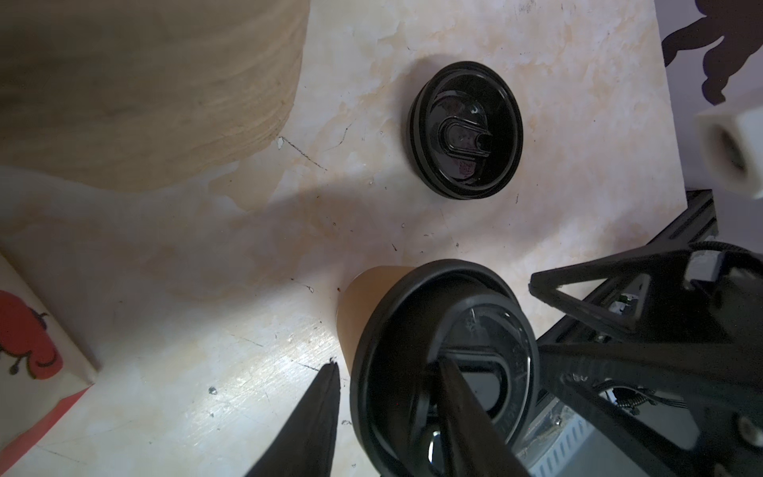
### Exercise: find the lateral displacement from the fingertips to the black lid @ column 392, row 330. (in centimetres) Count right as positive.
+0.3

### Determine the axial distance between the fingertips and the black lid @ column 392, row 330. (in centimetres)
1.3

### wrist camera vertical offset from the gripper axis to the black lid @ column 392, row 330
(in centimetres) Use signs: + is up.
+0.9

